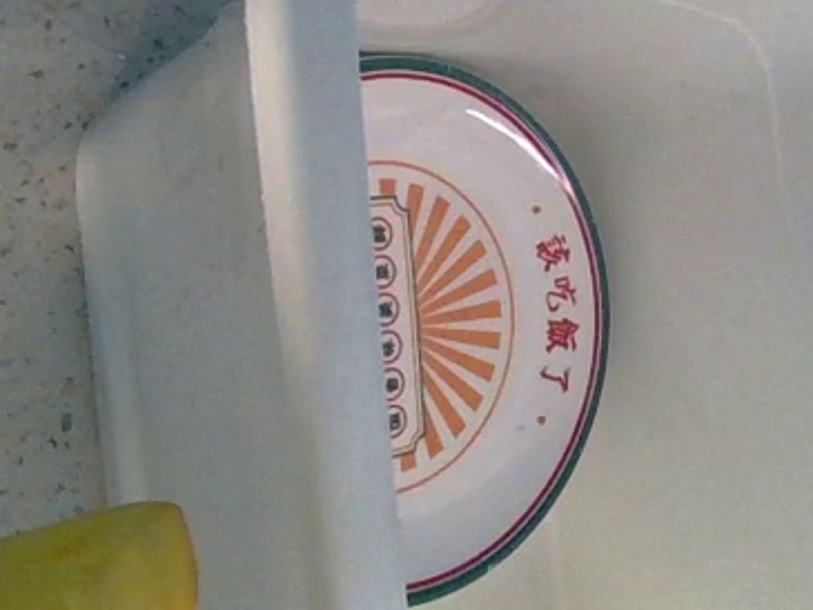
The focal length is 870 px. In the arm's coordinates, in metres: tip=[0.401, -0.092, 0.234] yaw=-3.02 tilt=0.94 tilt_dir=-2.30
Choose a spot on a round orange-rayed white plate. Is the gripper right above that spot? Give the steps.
Round orange-rayed white plate: pixel (491, 288)
Spot straight below the gripper: (298, 490)
Gap right in the image ≈ 0.155 m
Gap up in the image ≈ 0.035 m
Image right, in the arm's axes = (cos(yaw), sin(yaw)) = (cos(-3.02), sin(-3.02)) = (-0.993, -0.121)
Image up, in the arm's axes = (-sin(yaw), cos(yaw)) = (0.121, -0.993)
Move = gap right * image right + gap up * image up = 0.155 * (-0.993, -0.121) + 0.035 * (0.121, -0.993) = (-0.150, -0.054) m
New position = tip + move = (0.401, -0.092) + (-0.150, -0.054) = (0.251, -0.146) m
Length of the move = sqrt((-0.150)^2 + (-0.054)^2) = 0.159 m
Lined up (within 0.02 m)? 0.159 >= 0.02, so no
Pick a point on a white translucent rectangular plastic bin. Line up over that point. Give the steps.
White translucent rectangular plastic bin: pixel (709, 36)
Spot straight below the gripper: (298, 490)
Gap right in the image ≈ 0.175 m
Gap up in the image ≈ 0.118 m
Image right, in the arm's axes = (cos(yaw), sin(yaw)) = (cos(-3.02), sin(-3.02)) = (-0.993, -0.121)
Image up, in the arm's axes = (-sin(yaw), cos(yaw)) = (0.121, -0.993)
Move = gap right * image right + gap up * image up = 0.175 * (-0.993, -0.121) + 0.118 * (0.121, -0.993) = (-0.159, -0.138) m
New position = tip + move = (0.401, -0.092) + (-0.159, -0.138) = (0.242, -0.230) m
Length of the move = sqrt((-0.159)^2 + (-0.138)^2) = 0.211 m
Lined up before the move (within 0.02 m)? 0.211 >= 0.02, so no
